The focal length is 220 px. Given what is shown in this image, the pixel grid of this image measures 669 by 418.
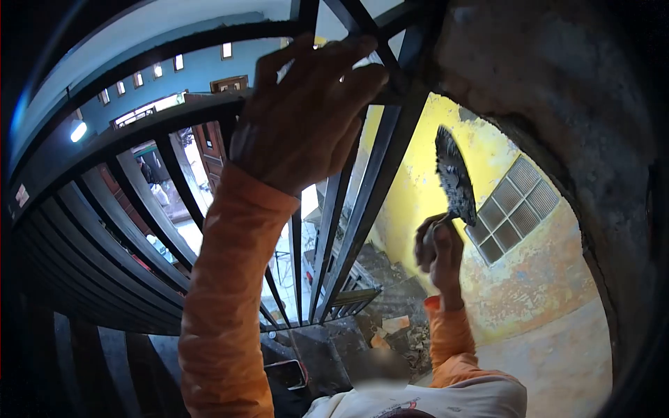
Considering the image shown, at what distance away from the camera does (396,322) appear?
180.9 cm

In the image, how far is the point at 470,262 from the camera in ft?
4.739

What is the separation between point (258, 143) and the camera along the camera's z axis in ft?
0.468

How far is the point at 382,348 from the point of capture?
156.7 centimetres

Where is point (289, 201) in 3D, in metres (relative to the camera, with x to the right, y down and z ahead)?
(-0.042, -0.011, 0.188)

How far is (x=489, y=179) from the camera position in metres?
1.145

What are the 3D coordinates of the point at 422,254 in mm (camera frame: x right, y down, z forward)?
(144, 68, 334)

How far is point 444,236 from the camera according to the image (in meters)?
0.271

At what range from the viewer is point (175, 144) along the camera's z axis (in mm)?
156

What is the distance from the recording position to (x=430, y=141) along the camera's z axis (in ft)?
5.134

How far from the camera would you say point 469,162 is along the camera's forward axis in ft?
4.142

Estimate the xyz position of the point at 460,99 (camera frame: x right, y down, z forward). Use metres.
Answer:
(0.116, -0.107, 0.156)
